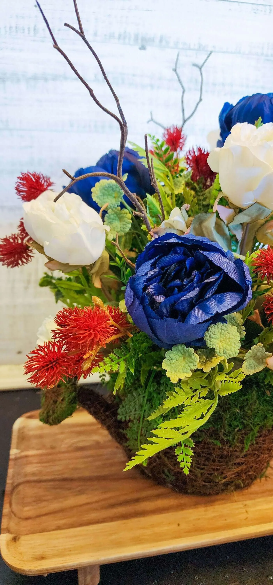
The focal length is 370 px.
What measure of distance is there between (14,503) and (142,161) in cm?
45

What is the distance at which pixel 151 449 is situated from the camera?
0.29 m

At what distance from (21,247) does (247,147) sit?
24 cm

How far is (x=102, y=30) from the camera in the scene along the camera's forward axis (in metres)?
0.67

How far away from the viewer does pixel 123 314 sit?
0.33m

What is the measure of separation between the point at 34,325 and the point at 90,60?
0.57 metres

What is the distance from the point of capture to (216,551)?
0.51 meters

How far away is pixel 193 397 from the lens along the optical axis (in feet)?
1.04

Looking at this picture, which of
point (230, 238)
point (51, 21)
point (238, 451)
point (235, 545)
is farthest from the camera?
point (51, 21)

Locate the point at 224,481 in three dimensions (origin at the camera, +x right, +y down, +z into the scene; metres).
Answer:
(0.10, 0.22, 0.44)

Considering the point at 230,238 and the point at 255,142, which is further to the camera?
the point at 230,238

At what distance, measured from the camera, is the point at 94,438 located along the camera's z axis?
22.9 inches

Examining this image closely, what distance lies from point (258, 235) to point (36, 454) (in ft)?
1.47

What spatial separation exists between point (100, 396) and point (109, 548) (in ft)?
0.54

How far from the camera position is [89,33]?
2.21ft

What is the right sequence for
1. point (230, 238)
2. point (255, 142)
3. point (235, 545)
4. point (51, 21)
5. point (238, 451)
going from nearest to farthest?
point (255, 142) < point (230, 238) < point (238, 451) < point (235, 545) < point (51, 21)

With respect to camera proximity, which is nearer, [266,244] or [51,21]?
[266,244]

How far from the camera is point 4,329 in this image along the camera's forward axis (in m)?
0.88

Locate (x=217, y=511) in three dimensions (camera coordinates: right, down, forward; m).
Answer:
(0.10, 0.27, 0.46)

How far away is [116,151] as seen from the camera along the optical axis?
1.27 ft

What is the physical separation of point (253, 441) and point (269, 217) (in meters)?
0.24

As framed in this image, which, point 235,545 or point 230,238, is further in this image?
point 235,545

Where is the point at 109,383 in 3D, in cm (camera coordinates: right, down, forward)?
(-3, 11, 44)
